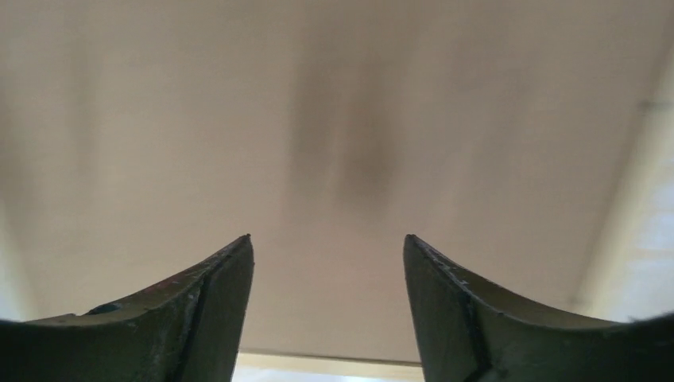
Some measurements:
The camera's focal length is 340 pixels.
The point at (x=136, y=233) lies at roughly 238 millimetres from the camera.
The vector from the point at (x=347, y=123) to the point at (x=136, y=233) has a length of 166 millimetres.
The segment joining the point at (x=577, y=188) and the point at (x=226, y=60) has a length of 218 millimetres.
